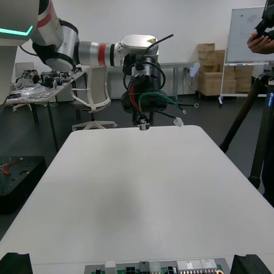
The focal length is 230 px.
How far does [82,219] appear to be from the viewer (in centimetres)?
57.9

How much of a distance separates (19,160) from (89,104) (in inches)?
49.25

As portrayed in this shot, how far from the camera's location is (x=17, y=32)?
0.975ft

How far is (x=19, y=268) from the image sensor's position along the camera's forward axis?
8.8 centimetres

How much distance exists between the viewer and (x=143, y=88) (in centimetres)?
57.0

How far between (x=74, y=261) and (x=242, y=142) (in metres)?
2.952

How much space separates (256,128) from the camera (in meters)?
3.429

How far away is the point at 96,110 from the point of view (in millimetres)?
3115

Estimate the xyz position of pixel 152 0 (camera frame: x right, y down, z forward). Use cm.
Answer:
(28.4, -257.2, 438.4)

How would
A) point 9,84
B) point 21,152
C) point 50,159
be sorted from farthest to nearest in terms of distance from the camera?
point 21,152
point 50,159
point 9,84

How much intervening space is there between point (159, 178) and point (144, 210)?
177 mm

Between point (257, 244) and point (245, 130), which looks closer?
point (257, 244)

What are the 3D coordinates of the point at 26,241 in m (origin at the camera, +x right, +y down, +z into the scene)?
(-0.263, 0.249, 0.509)

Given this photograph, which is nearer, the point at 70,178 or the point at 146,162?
the point at 70,178

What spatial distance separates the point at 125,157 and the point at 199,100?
178.78 inches

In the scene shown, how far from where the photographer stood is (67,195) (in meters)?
0.683

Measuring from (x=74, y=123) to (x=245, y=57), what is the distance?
3.422 metres

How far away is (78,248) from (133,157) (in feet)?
1.577

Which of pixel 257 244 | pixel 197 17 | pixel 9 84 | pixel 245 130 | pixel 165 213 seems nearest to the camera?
pixel 9 84

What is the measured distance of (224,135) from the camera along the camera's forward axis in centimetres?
318.3

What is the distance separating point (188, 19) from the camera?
452.0 cm

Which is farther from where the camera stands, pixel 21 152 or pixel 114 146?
pixel 21 152

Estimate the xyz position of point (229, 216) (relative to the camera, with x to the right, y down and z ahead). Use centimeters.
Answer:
(24.1, 20.8, 57.4)
